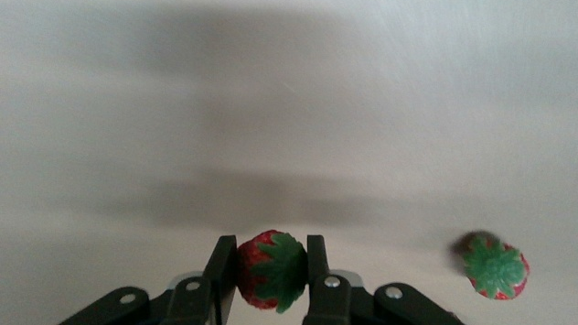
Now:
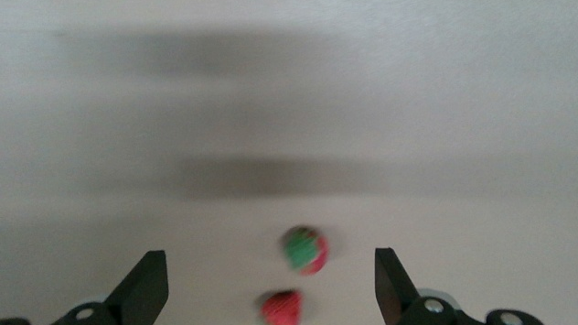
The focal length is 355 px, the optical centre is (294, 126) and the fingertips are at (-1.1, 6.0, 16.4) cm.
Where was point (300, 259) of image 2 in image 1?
[492, 281]
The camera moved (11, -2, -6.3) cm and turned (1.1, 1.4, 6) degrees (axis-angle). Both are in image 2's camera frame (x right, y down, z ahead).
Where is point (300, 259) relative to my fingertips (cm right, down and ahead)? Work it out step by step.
Same point in image 1: (492, 281)
Lens distortion: small
Corrected for the turn = (492, 281) rotated by (-1.1, -1.4, -6) degrees = (498, 266)
Parallax in x = 498 − 300 = 198 px
Pixels from centre = 498 − 294 = 204 px
Depth = (focal length × move right − pixels from centre × move ahead) / parallax = (355 × 11 − 204 × (-6.3)) / 198 = (3905 − (-1285.2)) / 198 = 5190.2 / 198 = 26.2 cm
Right of the camera = (x − centre x) × depth / focal length = (300 − 294) × 26.2 / 355 = 0.4 cm
Down from the camera = (y − centre y) × depth / focal length = (259 − 126) × 26.2 / 355 = 9.8 cm
Offset = (right, down, depth) − fingertips = (0.4, 9.8, 26.2) − (-1.1, 6.0, 16.4) = (1.5, 3.8, 9.8) cm
Between the fingers? no
